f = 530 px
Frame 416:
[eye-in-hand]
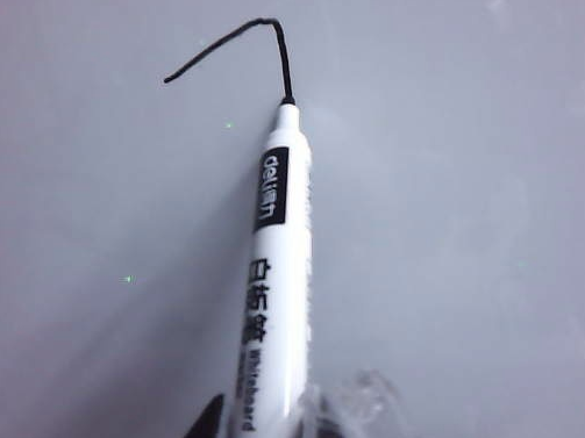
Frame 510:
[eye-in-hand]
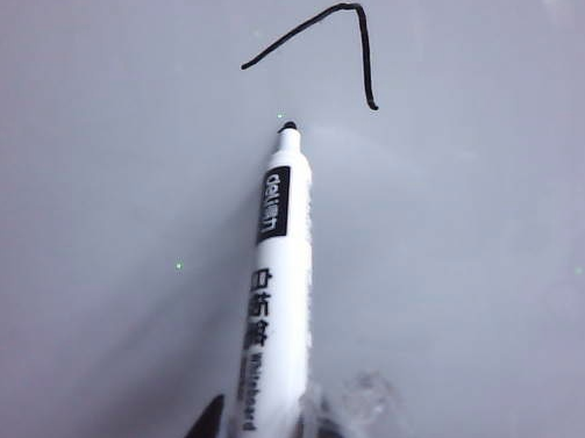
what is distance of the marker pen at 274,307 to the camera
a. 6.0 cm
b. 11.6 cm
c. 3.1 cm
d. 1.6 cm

b

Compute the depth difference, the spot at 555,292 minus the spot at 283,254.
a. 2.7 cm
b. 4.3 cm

b

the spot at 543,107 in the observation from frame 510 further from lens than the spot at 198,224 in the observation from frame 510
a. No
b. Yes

a

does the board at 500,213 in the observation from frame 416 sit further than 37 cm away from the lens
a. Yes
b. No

b

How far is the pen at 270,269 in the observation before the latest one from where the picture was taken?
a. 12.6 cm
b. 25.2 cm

a

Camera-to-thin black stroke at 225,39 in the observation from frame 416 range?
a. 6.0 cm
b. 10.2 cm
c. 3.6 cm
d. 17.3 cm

d

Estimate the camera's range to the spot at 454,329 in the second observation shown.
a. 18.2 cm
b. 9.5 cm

a

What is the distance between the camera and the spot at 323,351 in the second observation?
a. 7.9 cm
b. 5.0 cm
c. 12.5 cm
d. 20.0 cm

d

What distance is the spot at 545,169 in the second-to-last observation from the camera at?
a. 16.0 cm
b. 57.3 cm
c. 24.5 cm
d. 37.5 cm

a

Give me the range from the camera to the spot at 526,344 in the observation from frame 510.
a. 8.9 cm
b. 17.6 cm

b

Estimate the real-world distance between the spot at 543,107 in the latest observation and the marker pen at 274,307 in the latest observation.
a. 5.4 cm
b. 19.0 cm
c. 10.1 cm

c

